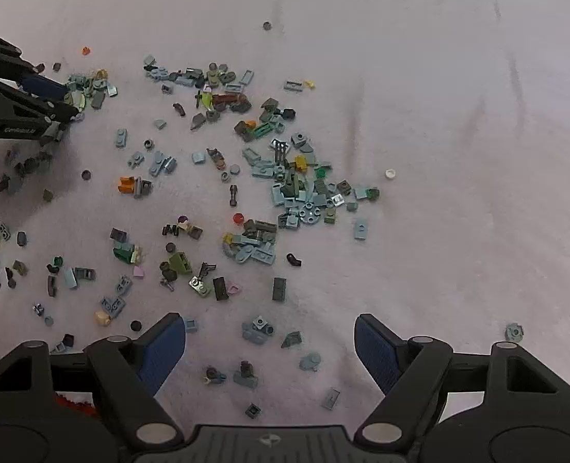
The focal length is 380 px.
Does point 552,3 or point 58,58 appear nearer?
point 58,58

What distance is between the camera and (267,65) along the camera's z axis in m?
0.33

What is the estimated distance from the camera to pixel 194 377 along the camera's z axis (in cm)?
25.8

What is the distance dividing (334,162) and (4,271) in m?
0.30

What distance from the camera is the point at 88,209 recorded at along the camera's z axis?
11.31 inches

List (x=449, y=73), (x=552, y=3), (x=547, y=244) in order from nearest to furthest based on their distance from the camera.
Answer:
(x=547, y=244) → (x=449, y=73) → (x=552, y=3)

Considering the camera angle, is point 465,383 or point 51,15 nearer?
point 465,383

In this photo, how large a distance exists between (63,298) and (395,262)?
26.3cm

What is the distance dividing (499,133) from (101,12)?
44.0cm

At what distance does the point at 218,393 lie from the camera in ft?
0.84

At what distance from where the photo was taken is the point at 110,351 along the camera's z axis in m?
0.08

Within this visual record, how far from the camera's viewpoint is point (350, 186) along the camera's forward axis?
29.7 centimetres

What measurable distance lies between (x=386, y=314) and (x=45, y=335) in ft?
0.89

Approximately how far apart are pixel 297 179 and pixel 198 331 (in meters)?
0.14

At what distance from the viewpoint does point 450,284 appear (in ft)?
0.92

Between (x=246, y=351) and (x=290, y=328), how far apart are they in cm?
3.5

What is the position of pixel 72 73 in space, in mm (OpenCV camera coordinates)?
(-214, -160, 323)

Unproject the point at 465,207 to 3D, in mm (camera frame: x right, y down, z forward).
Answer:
(150, -20, 296)

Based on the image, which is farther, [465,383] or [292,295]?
[292,295]

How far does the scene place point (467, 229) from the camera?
0.29m

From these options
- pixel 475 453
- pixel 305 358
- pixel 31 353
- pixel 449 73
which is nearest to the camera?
pixel 475 453

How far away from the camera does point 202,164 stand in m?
0.30

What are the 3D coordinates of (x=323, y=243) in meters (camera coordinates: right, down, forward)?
(0.029, 0.009, 0.285)
